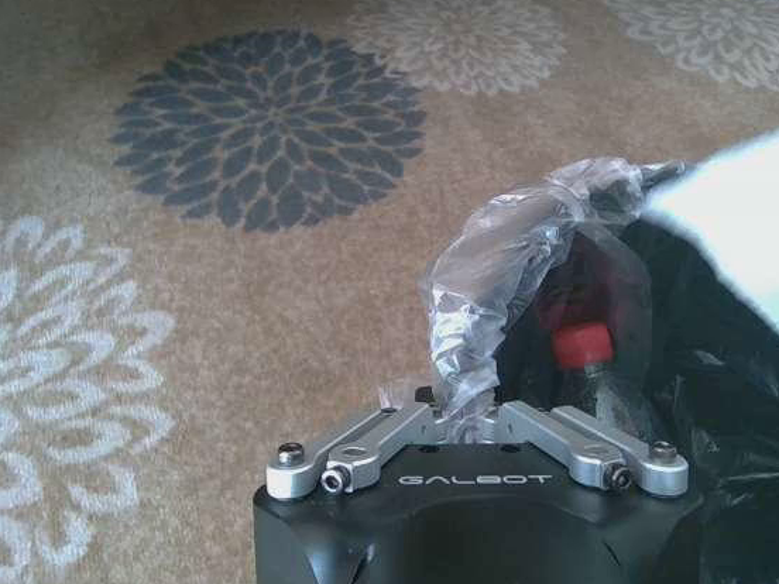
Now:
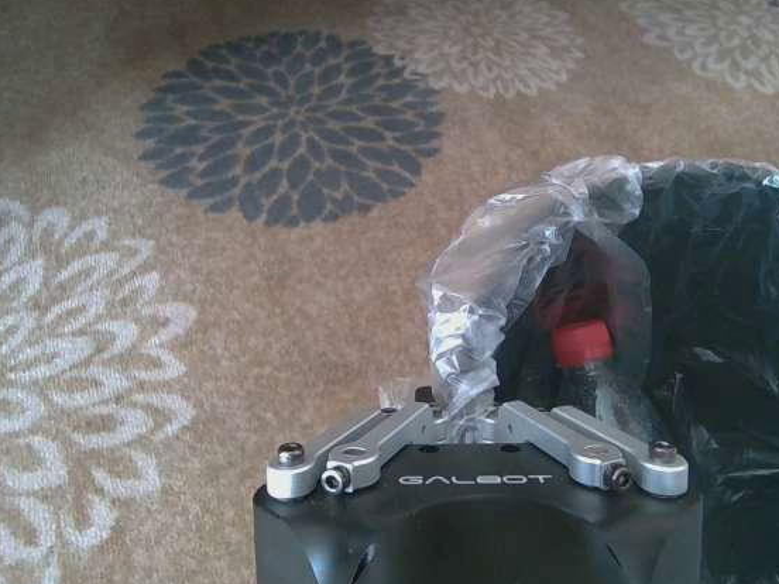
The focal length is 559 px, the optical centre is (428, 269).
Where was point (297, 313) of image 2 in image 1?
[277, 320]
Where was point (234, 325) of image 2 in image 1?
[214, 333]
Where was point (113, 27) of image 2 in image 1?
[87, 29]
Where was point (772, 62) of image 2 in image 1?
[755, 55]
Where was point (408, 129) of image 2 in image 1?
[389, 129]
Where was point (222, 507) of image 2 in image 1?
[201, 520]
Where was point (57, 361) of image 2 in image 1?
[31, 375]
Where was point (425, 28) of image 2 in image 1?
[405, 26]
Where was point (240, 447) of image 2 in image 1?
[220, 459]
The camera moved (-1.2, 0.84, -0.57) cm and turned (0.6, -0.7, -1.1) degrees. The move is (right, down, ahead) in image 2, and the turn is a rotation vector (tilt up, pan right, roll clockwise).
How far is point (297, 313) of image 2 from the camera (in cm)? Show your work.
Match in image 1: (277, 320)
Lens distortion: small
Corrected for the turn = (277, 320) rotated by (-0.6, 0.7, 1.1) degrees = (283, 323)
Parallax in x = 283 - 297 = -14 px
Pixels from centre = 283 - 428 = -145 px
Depth = (focal length * move right - pixels from centre * move ahead) / parallax = (559 * (-1.2) - (-145) * (-0.57)) / (-14) = (-670.8 - 82.65) / (-14) = -753.45 / (-14) = 53.8 cm
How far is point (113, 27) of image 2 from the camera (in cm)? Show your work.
Match in image 1: (87, 29)
Lens distortion: small
Corrected for the turn = (87, 29) rotated by (-0.6, 0.7, 1.1) degrees = (102, 31)
Parallax in x = 102 - 113 = -11 px
Pixels from centre = 102 - 428 = -326 px
Depth = (focal length * move right - pixels from centre * move ahead) / parallax = (559 * (-1.2) - (-326) * (-0.57)) / (-11) = (-670.8 - 185.82) / (-11) = -856.62 / (-11) = 77.9 cm
